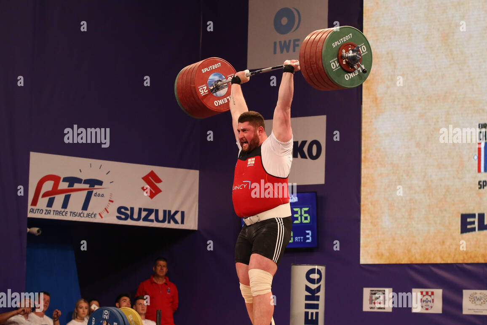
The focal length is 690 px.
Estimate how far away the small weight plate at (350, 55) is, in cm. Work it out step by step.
Opposite edges: (349, 42), (349, 72)
Real size ≈ 17.9 cm
Size in pixels = 72 - 42 = 30 px
Depth = focal length · real size / size in pixels = 690 · 17.9 / 30 = 411.7 cm
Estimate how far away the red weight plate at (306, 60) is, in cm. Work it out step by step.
Opposite edges: (311, 33), (313, 86)
Real size ≈ 31.4 cm
Size in pixels = √((313 - 311)² + (86 - 33)²) = 53 px
Depth = focal length · real size / size in pixels = 690 · 31.4 / 53 = 408.8 cm
